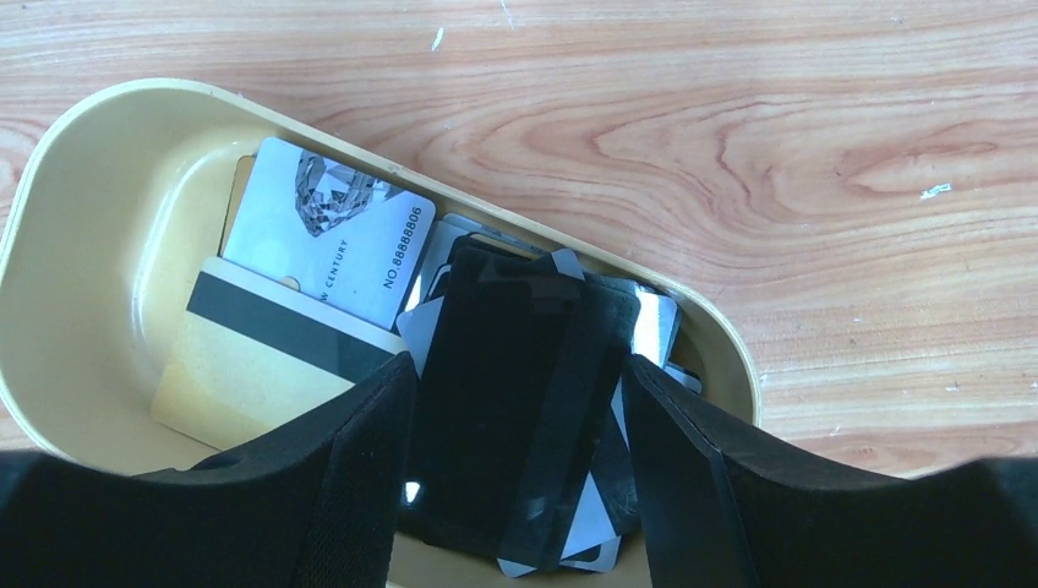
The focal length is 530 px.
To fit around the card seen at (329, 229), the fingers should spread 54 millimeters.
